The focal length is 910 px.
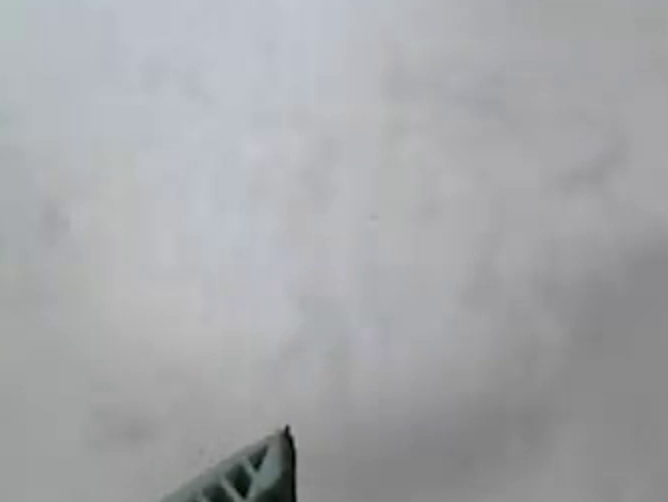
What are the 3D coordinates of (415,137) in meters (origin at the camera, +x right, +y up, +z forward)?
(0.016, 0.022, 0.177)

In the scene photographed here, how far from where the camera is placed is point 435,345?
0.541ft

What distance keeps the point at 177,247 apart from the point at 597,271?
7.9 centimetres

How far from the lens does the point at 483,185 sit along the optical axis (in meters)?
0.172

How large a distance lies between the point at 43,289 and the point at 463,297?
8.2 cm

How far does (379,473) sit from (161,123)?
0.271 feet

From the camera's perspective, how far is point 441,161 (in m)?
0.175

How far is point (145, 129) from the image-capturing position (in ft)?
0.611

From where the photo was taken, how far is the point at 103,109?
18.9 cm

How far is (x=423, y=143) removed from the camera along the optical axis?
0.579 ft

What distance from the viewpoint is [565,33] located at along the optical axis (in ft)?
0.584

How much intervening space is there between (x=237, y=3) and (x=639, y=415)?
11.3 centimetres

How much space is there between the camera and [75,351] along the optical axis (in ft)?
0.574

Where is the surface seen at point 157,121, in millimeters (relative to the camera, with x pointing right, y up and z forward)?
(-36, 26, 186)

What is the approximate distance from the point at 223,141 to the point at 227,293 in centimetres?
3.1

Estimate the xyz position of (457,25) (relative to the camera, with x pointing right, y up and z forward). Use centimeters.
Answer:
(2.4, 4.5, 18.2)

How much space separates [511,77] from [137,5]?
80 mm

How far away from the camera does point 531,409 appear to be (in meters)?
0.159
